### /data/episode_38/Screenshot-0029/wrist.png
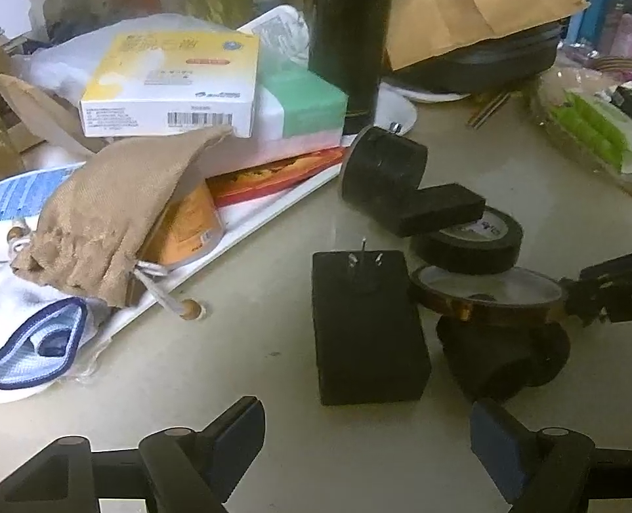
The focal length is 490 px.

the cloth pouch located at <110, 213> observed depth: 0.24 meters
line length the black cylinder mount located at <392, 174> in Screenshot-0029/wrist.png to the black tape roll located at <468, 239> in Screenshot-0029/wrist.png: 0.06 meters
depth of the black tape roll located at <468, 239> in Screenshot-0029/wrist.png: 0.28 meters
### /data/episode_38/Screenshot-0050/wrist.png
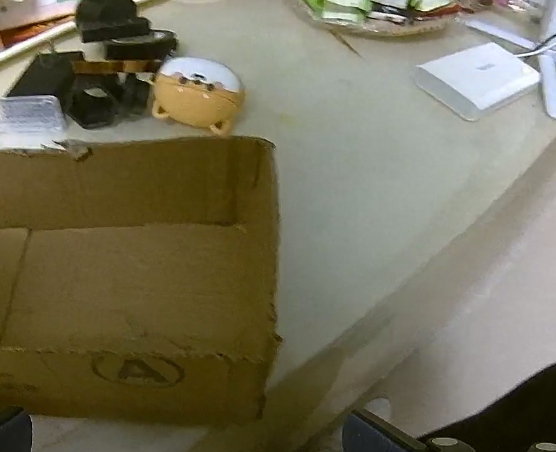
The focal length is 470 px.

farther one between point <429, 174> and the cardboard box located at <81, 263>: point <429, 174>
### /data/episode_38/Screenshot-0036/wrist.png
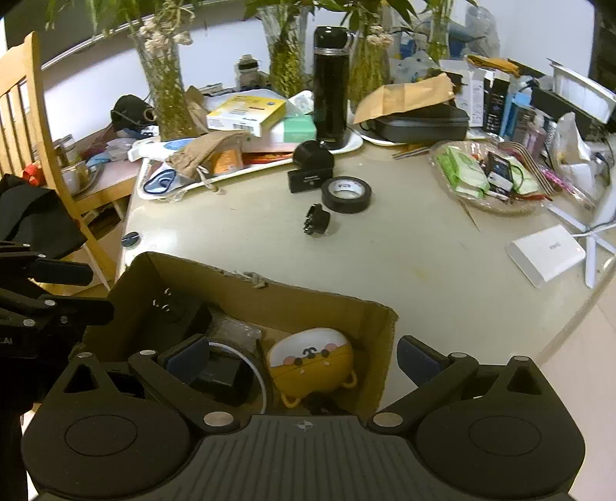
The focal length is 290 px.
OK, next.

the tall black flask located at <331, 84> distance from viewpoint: 0.43 meters
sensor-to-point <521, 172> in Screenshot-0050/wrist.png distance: 0.39 meters
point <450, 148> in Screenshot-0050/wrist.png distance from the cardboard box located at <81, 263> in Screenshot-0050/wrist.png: 0.31 meters
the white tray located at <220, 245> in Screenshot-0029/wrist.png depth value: 0.29 meters
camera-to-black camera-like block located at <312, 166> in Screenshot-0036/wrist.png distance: 0.42 meters
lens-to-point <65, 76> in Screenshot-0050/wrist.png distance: 0.37 meters
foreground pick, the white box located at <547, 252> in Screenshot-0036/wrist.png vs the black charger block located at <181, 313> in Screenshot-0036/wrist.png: the black charger block
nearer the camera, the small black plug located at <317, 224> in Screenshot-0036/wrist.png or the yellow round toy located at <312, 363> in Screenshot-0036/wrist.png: the yellow round toy
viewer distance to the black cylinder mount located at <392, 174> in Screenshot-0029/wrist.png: 0.31 meters
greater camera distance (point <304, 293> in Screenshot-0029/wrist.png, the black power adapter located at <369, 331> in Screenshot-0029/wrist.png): point <304, 293> in Screenshot-0029/wrist.png
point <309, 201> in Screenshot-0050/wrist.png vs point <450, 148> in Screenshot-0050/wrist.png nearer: point <309, 201> in Screenshot-0050/wrist.png
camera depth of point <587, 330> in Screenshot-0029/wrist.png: 0.28 meters
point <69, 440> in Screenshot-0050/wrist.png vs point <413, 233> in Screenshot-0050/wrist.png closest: point <69, 440> in Screenshot-0050/wrist.png
